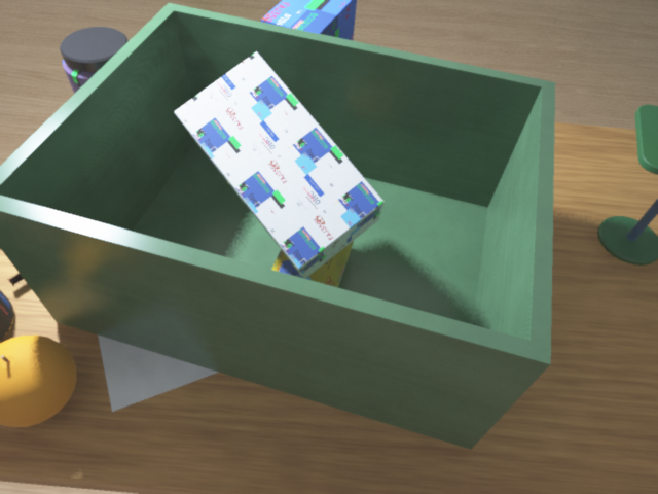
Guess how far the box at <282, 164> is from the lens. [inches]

15.8 inches

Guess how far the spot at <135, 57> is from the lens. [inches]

18.7 inches

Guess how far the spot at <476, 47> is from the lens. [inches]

87.8 inches

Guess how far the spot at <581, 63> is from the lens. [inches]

86.5 inches

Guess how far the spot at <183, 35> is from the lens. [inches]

21.2 inches

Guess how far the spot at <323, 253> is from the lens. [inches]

15.8 inches

